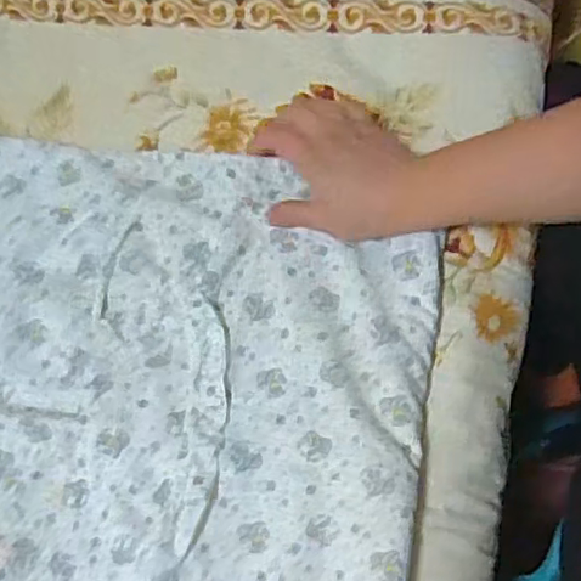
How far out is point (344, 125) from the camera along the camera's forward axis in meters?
0.533

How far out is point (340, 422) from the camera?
49.0cm

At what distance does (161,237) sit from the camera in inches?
22.19

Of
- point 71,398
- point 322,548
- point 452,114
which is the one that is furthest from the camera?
point 452,114

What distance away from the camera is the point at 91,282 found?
558 millimetres

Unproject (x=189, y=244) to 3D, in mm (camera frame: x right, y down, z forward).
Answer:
(-78, -32, 563)

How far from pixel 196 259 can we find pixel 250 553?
224 mm

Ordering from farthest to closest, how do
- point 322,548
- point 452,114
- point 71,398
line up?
point 452,114
point 71,398
point 322,548

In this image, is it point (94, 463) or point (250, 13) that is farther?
point (250, 13)

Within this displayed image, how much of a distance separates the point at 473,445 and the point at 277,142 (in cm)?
26.3

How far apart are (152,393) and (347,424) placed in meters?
0.144

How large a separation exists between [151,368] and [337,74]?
10.66 inches

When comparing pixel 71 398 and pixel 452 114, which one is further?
pixel 452 114

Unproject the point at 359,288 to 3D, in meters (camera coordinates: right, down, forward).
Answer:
(0.050, 0.001, 0.531)

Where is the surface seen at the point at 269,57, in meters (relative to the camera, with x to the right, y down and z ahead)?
(-0.017, -0.177, 0.598)

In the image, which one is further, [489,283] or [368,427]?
[489,283]

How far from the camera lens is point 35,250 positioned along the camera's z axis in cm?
57.0

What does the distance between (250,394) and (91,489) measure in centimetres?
13.4

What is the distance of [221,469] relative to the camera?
0.498m

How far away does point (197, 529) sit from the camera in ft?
1.558

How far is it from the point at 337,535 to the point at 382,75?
0.353m

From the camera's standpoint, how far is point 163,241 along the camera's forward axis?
1.846ft

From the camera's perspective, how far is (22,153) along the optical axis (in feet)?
1.936
